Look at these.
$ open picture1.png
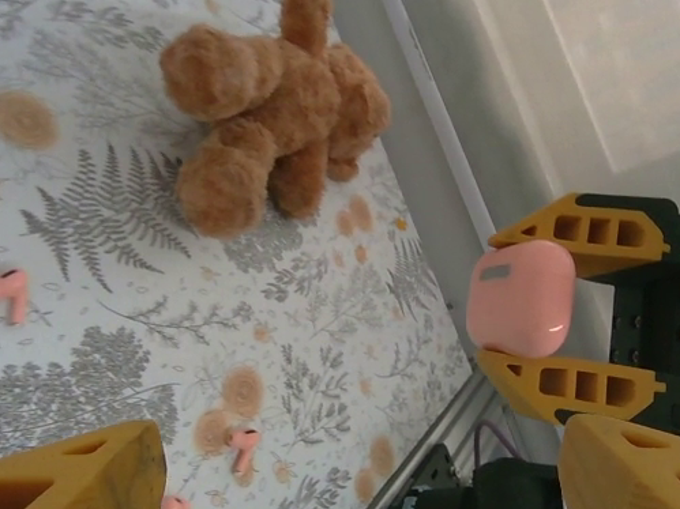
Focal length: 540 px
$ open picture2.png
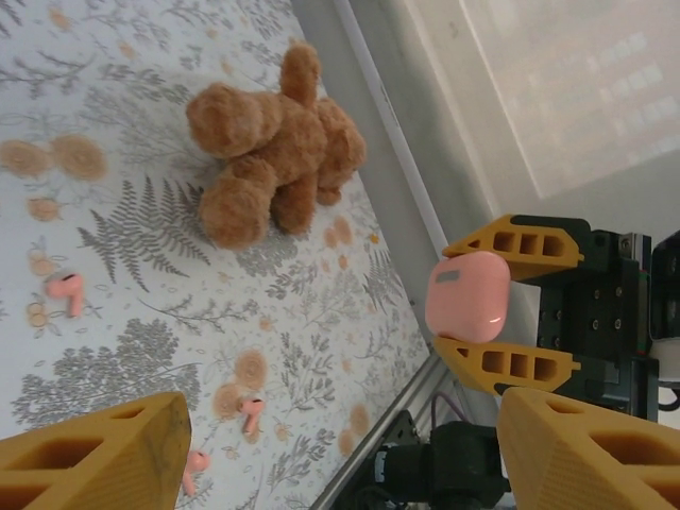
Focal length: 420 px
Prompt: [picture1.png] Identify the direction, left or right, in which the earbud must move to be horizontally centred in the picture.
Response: right

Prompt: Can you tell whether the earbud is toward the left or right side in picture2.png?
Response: left

